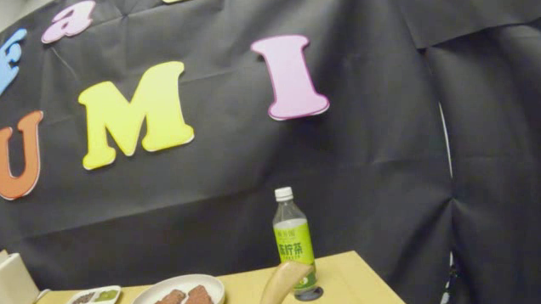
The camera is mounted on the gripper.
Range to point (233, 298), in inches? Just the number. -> 17.5
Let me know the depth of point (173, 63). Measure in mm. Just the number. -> 733
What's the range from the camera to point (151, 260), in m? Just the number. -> 0.650
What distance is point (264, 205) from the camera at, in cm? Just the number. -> 69.8
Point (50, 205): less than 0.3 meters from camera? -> No.
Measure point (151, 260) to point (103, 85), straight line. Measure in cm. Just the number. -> 61.3
